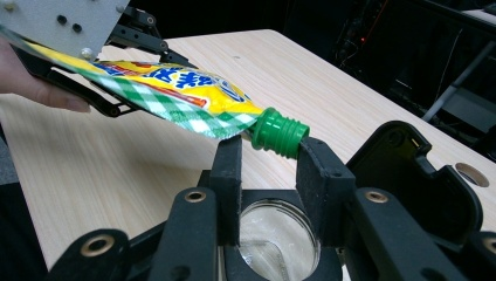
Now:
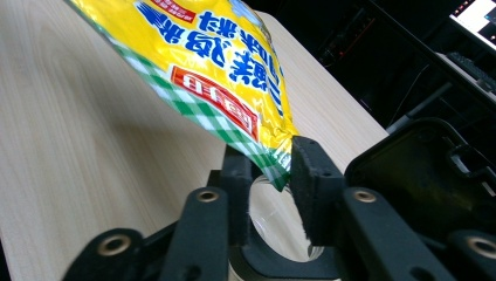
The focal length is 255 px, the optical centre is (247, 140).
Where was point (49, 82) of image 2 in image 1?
[79, 153]
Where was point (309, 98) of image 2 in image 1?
[320, 103]
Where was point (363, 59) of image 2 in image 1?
[387, 39]
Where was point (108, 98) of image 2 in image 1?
[127, 155]
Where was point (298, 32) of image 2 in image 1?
[312, 31]
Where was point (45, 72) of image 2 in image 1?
[75, 145]
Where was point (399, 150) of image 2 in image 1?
[376, 156]
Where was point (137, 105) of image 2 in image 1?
[152, 155]
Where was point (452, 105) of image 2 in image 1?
out of view
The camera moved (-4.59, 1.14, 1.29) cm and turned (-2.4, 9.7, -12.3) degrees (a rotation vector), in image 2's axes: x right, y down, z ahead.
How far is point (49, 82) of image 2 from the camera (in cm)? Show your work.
In image 1: (79, 153)
Lens distortion: small
Without the rotation = (79, 153) rotated by (2.4, -9.7, 12.3) degrees = (11, 97)
Shift in x = 11 − 49 = -38 px
Pixels from centre = 11 − 247 = -236 px
Depth = (focal length × move right − pixels from centre × move ahead) ÷ shift = (255 × (-4.59) − (-236) × 1.29) ÷ (-38) = (-1170.45 − (-304.44)) ÷ (-38) = -866.01 ÷ (-38) = 22.8 cm
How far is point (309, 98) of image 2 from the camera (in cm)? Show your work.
In image 1: (320, 103)
Lens distortion: small
Without the rotation = (320, 103) rotated by (2.4, -9.7, 12.3) degrees = (283, 105)
Shift in x = 283 − 309 = -26 px
Pixels from centre = 283 − 247 = 36 px
Depth = (focal length × move right − pixels from centre × move ahead) ÷ shift = (255 × (-4.59) − 36 × 1.29) ÷ (-26) = (-1170.45 − 46.44) ÷ (-26) = -1216.89 ÷ (-26) = 46.8 cm
